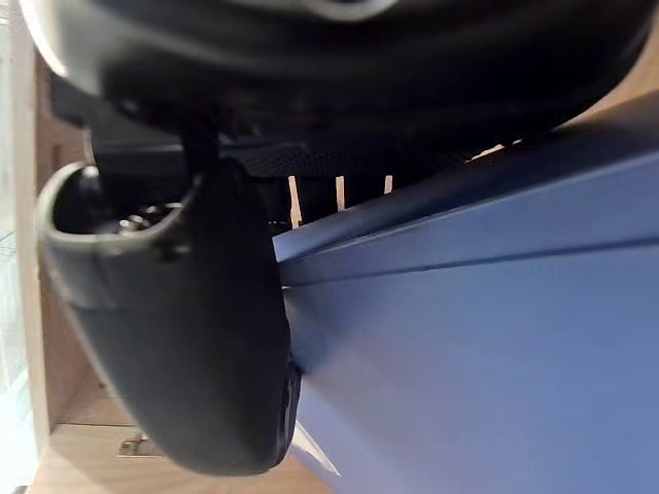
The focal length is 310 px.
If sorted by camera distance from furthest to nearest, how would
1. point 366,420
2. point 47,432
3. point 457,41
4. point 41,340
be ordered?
point 47,432 > point 41,340 > point 366,420 > point 457,41

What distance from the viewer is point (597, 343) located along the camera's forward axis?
0.05m

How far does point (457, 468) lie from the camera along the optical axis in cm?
9.0

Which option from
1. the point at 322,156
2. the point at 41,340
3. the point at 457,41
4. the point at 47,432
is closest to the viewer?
the point at 457,41

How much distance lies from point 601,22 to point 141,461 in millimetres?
610

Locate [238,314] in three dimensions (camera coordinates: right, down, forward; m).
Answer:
(-0.019, 0.012, 0.062)

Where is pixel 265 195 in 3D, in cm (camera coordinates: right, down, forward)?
(-2.2, -1.8, 9.9)

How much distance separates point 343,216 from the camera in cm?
8.3

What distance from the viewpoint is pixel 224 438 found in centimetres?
7.2

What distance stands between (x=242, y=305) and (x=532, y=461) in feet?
0.24

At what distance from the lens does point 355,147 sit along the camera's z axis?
0.06 meters

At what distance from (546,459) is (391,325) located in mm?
43

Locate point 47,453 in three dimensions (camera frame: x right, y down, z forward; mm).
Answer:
(-389, 272, 412)

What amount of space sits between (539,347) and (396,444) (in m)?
0.07

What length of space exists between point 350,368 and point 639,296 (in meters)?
0.07

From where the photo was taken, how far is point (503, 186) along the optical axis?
1.93 inches

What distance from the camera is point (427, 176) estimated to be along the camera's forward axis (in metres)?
0.07

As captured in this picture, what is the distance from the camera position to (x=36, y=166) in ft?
0.94

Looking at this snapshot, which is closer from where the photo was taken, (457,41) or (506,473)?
(457,41)

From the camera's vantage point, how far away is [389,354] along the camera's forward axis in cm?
7.9

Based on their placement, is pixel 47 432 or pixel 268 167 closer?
pixel 268 167
